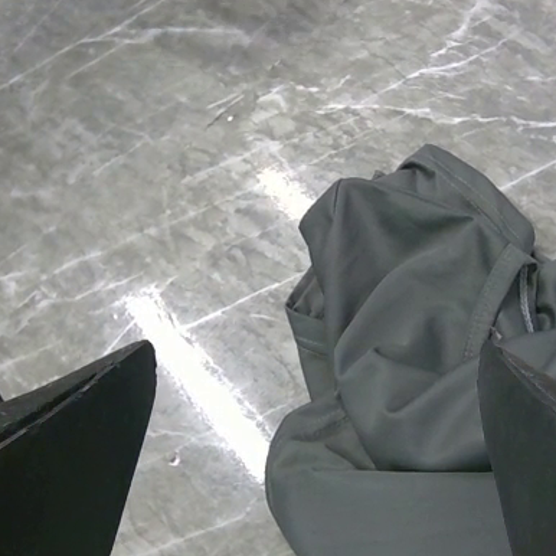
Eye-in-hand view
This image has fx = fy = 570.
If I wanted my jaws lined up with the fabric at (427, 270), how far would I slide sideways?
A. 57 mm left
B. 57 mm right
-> B. 57 mm right
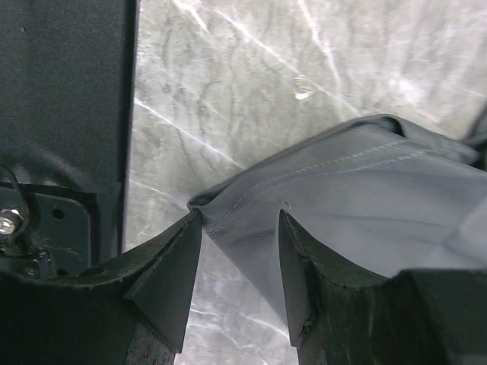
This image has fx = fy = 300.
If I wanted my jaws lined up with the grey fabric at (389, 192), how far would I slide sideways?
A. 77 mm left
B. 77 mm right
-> B. 77 mm right
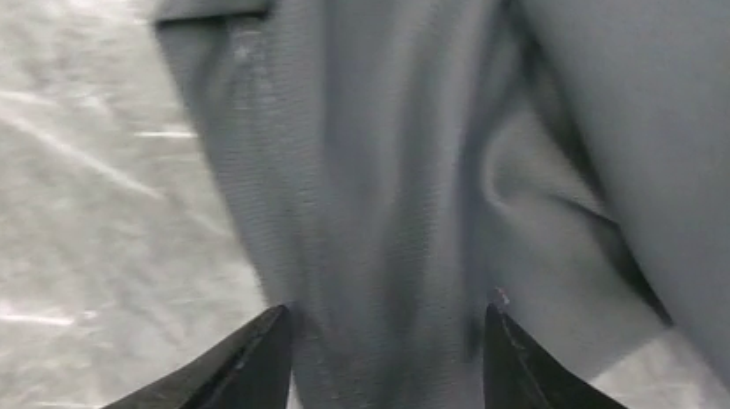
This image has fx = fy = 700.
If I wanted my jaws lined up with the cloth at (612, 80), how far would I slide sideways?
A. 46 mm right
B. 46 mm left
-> A. 46 mm right
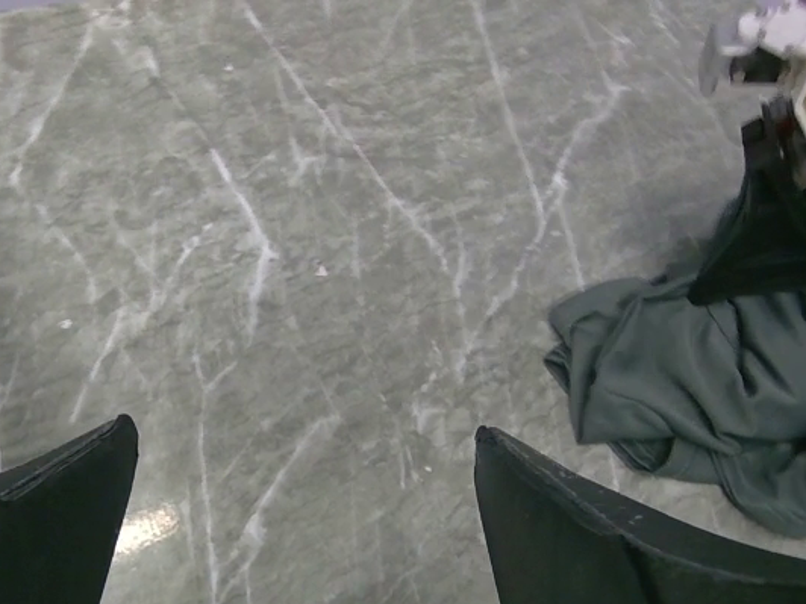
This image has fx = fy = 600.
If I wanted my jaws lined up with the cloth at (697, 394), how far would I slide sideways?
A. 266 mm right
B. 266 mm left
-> A. 266 mm right
